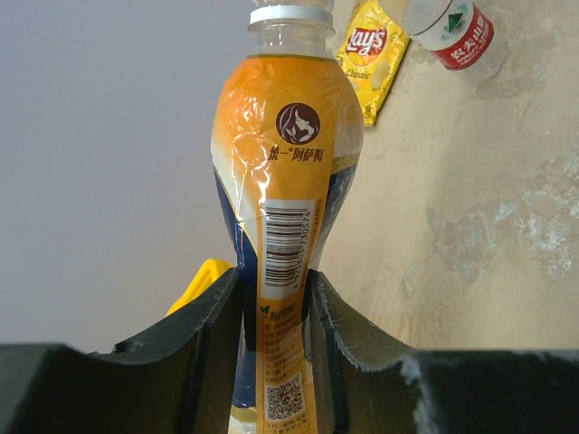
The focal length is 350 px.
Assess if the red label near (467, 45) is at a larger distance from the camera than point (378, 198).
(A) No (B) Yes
A
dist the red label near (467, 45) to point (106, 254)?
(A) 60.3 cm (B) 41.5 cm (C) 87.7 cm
A
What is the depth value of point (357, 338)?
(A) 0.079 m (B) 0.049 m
A
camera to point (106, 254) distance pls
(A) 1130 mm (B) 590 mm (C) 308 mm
B
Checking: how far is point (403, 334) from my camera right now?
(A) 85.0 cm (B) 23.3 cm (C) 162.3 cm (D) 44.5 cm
D
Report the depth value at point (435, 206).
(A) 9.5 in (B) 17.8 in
B
